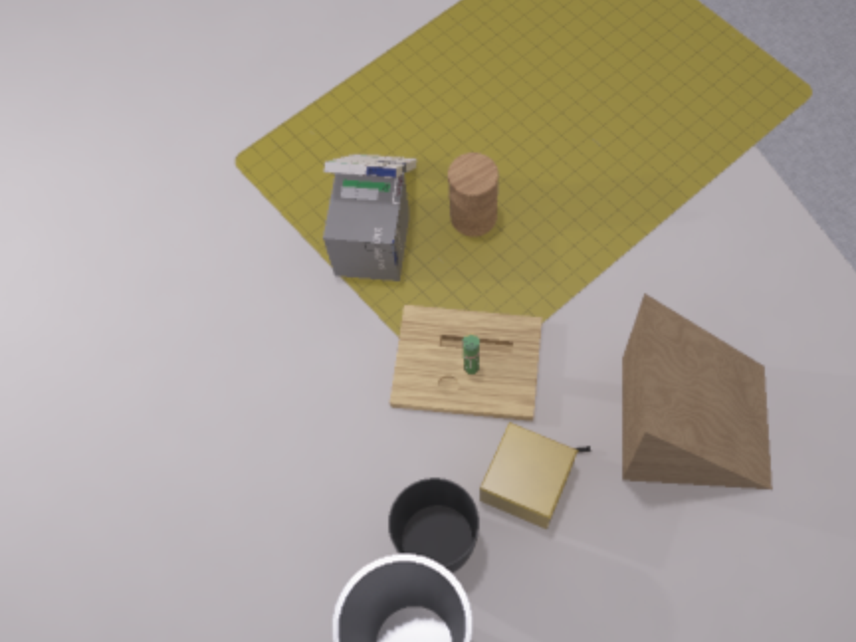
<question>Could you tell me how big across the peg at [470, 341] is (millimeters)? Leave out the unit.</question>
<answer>13</answer>
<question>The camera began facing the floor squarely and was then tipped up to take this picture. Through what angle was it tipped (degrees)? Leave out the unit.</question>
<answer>25</answer>
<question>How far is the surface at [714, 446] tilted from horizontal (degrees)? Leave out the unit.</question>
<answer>45</answer>
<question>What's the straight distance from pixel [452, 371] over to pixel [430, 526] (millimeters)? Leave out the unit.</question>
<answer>122</answer>
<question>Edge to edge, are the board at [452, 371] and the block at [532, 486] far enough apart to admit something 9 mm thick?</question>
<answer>Yes.</answer>
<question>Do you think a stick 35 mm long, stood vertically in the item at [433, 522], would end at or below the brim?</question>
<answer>Yes.</answer>
